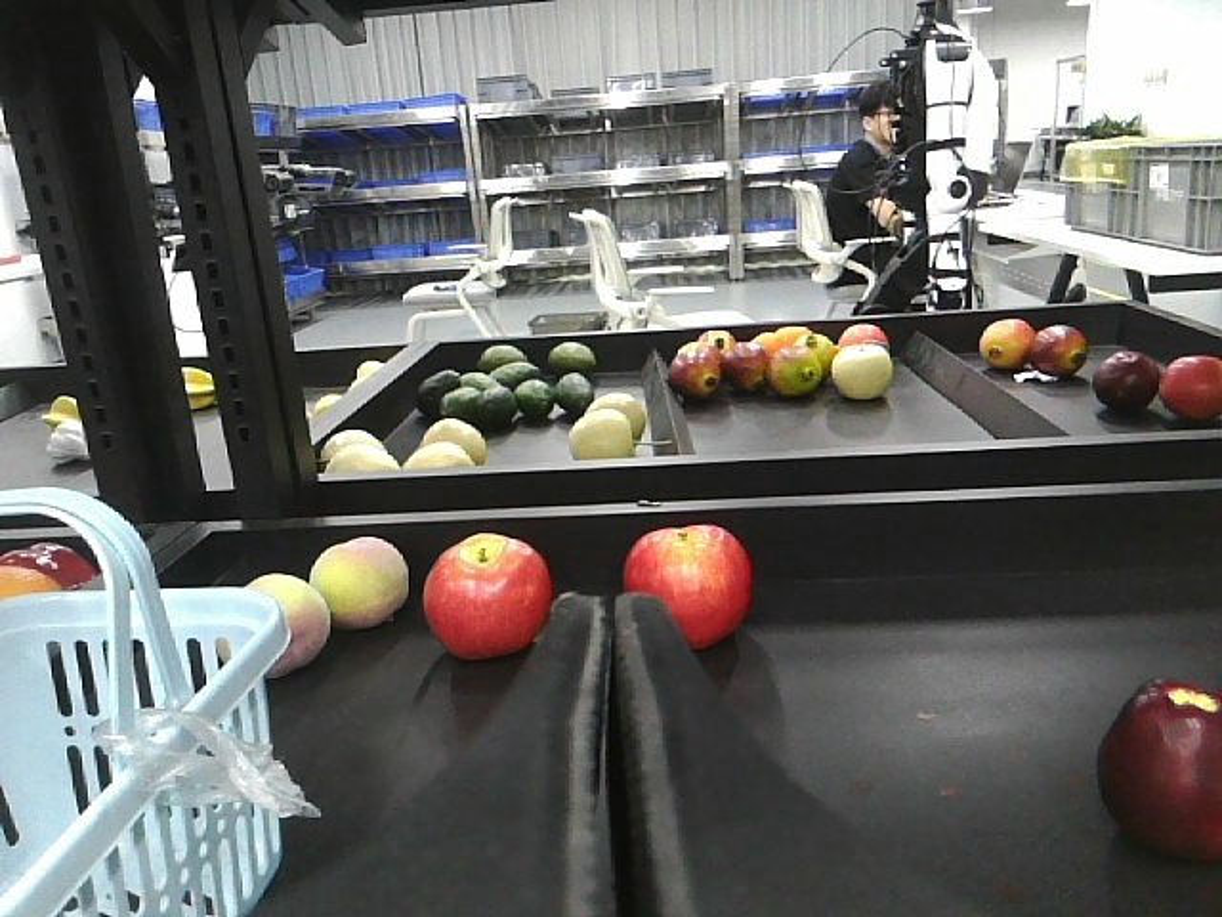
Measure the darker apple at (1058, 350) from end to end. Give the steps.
Actual size ~ 7.4 cm
Opposite edges: (1058, 325), (1058, 377)
Apparent size = 377 - 325 = 52 px
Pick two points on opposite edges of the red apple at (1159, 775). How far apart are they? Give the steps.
Actual size ~ 8.2 cm
Opposite edges: (1159, 681), (1159, 851)
Apparent size = 851 - 681 = 170 px
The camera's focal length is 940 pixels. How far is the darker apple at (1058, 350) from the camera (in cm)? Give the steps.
Depth = focal length * actual size / apparent size = 940 * 7.4 / 52 = 133.8 cm
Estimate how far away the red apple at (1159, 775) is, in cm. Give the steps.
Depth = focal length * actual size / apparent size = 940 * 8.2 / 170 = 45.3 cm
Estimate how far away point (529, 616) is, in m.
0.713
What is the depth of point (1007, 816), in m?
0.521
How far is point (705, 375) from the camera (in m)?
1.368
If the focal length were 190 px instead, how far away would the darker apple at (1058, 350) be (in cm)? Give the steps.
Depth = focal length * actual size / apparent size = 190 * 7.4 / 52 = 27.0 cm
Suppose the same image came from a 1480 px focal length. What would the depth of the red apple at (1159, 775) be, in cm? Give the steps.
Depth = focal length * actual size / apparent size = 1480 * 8.2 / 170 = 71.4 cm
